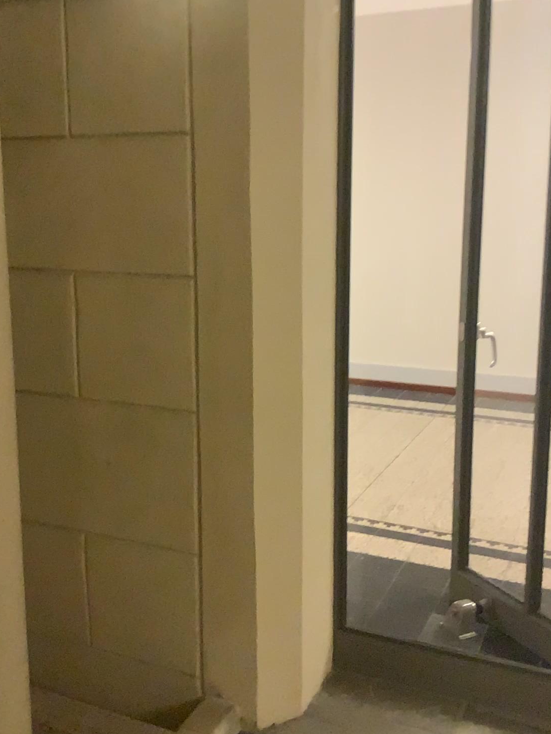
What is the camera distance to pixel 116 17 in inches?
84.8

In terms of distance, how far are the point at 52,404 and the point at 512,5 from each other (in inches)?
92.5

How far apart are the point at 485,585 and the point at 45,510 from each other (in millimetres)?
1595

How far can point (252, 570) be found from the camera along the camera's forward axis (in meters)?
2.30

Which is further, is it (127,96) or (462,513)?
(462,513)

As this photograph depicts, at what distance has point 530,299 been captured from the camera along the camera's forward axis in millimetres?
3352

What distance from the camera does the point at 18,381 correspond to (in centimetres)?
251

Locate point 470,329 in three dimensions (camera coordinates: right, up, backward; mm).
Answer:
(730, 141, -3002)

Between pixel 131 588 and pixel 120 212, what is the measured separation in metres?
1.14

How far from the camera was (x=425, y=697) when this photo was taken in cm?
249

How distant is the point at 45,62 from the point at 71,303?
0.70 metres

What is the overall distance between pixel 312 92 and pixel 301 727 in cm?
183

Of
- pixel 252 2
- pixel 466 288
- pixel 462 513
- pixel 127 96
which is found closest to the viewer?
pixel 252 2

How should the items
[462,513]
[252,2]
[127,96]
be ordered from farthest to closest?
[462,513] > [127,96] > [252,2]

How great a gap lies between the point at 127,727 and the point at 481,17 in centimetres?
250

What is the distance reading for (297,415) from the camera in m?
2.28

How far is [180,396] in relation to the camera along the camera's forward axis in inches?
90.1

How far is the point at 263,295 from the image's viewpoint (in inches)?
85.2

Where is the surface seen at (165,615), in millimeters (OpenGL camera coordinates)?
(-331, -746, -2439)

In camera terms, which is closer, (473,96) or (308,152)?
(308,152)

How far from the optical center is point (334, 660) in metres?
2.68

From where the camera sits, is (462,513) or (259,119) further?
(462,513)

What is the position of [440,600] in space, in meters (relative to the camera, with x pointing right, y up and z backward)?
(0.59, -0.84, -2.92)
